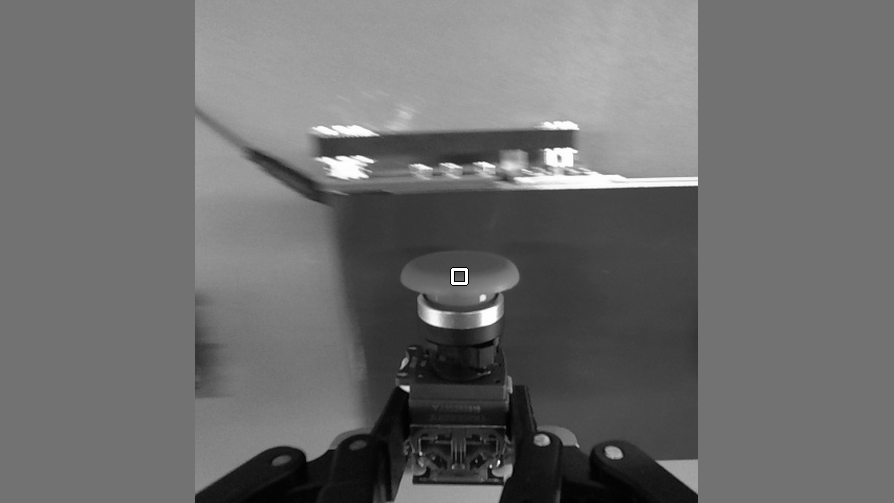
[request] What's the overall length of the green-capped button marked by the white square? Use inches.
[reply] 1.5 inches
